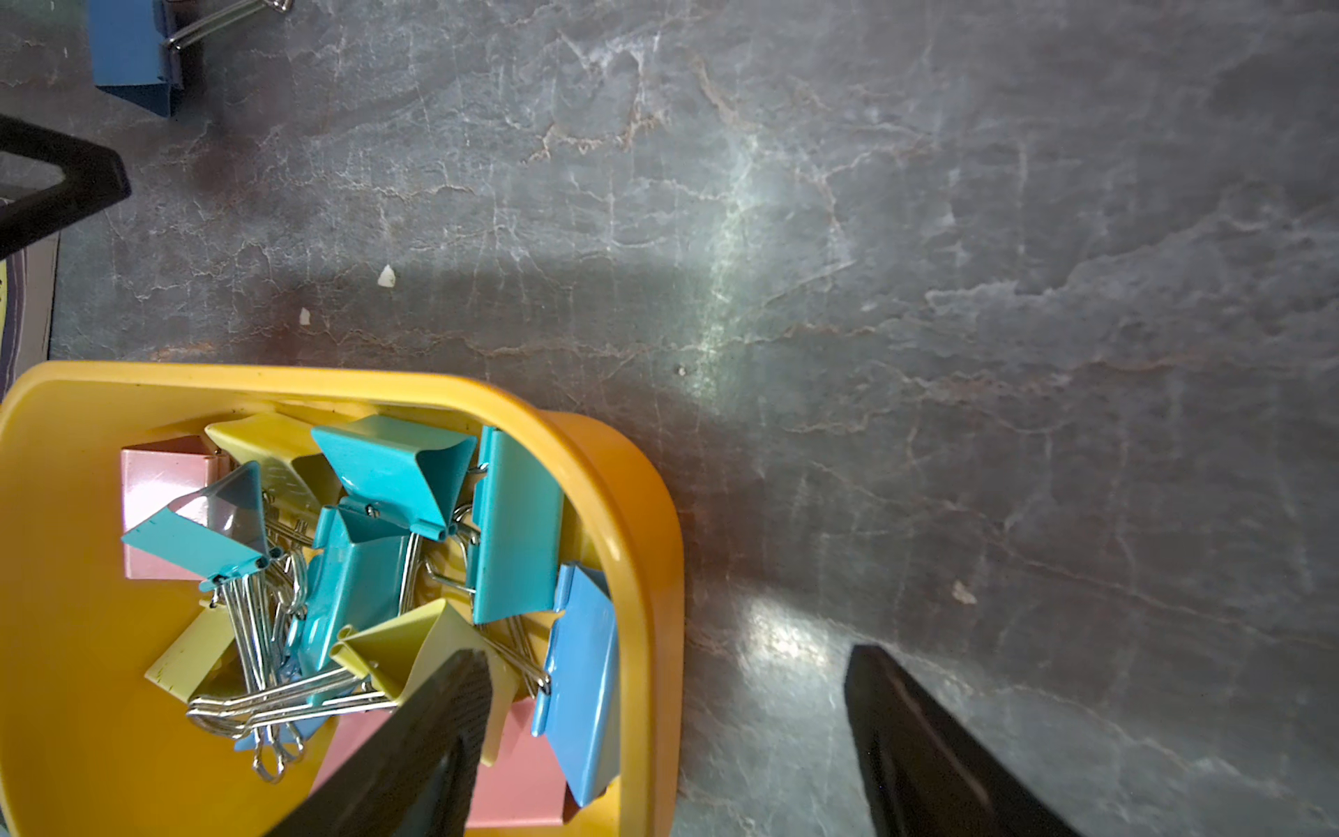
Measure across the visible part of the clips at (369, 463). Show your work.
Physical span ~ 5.0 cm
Endpoints: (320, 449), (460, 490)
Apparent span = sqrt((460 - 320)**2 + (490 - 449)**2) = 146 px
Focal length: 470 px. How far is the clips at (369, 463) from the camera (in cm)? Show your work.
Distance from the camera = focal length * physical span / apparent span = 470 * 5.0 / 146 = 16.1 cm
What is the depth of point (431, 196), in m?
0.179
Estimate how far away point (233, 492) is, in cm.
15.3
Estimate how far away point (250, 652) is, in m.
0.164
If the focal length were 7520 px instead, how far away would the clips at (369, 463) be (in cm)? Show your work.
Distance from the camera = focal length * physical span / apparent span = 7520 * 5.0 / 146 = 257.5 cm
